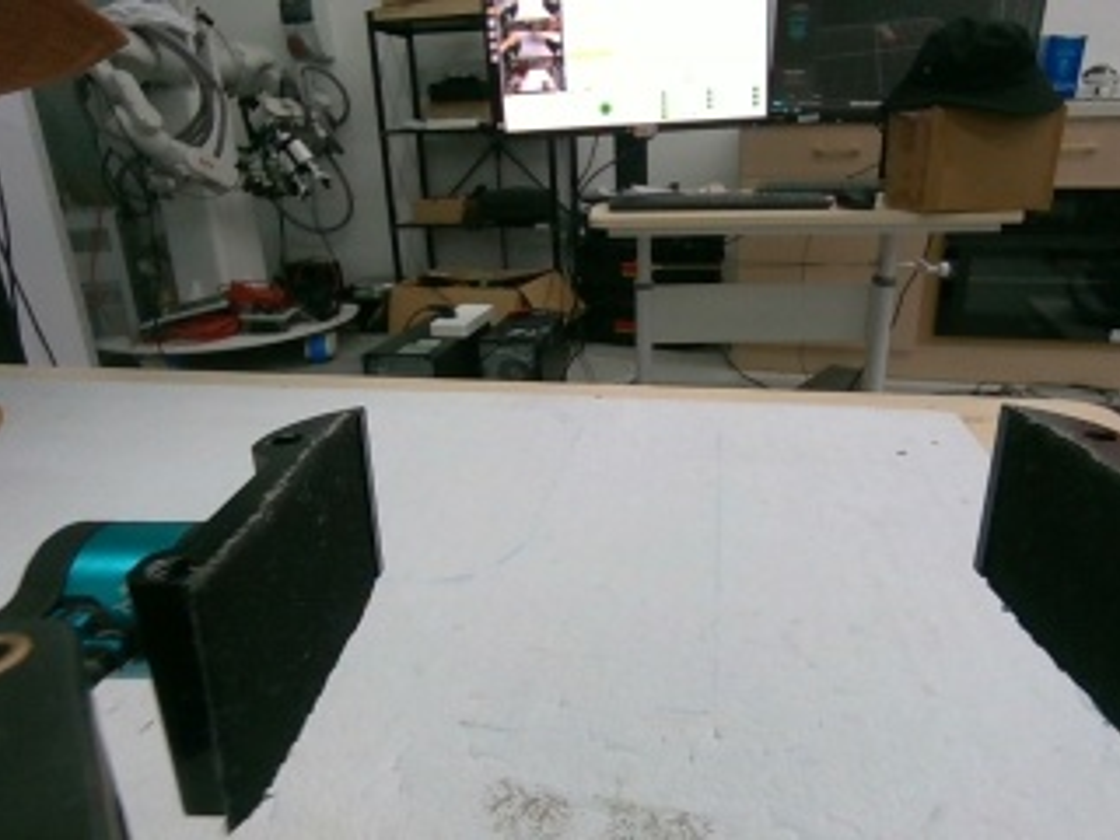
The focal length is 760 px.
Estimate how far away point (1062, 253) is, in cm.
235.6
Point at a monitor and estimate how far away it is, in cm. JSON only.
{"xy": [600, 61], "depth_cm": 167.0}
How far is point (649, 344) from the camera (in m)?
1.885
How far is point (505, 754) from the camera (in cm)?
18.8
